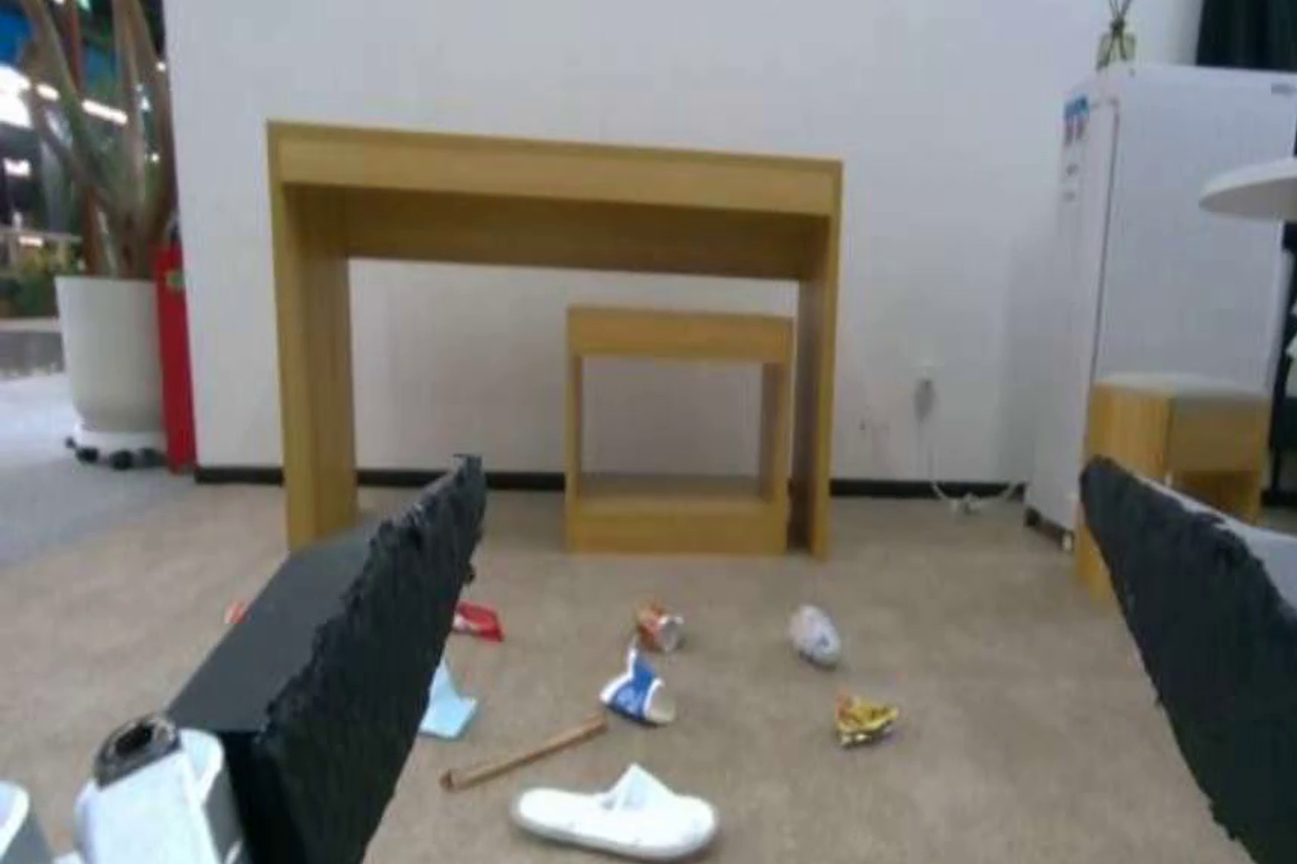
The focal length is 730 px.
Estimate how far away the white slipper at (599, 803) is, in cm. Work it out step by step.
Physical size ≈ 24.1 cm
Endpoints: (534, 789), (714, 830)
Size in the image = √((714 - 534)² + (830 - 789)²) = 185 px
Distance = focal length · physical size / size in the image = 730 · 24.1 / 185 = 95.1 cm
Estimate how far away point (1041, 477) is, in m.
2.223
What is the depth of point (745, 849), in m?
0.891
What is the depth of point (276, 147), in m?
1.615
